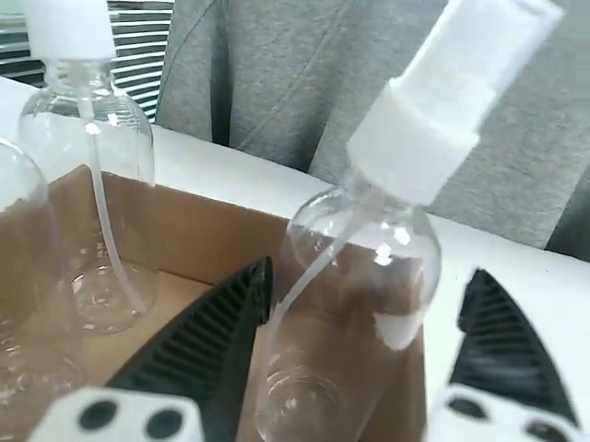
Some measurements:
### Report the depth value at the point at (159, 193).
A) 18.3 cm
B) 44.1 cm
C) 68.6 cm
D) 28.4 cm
A)

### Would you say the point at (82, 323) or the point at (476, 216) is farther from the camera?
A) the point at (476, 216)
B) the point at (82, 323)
A)

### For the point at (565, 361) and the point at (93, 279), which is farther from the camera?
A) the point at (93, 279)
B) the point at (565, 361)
B)

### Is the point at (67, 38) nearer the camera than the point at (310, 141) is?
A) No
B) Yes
B)

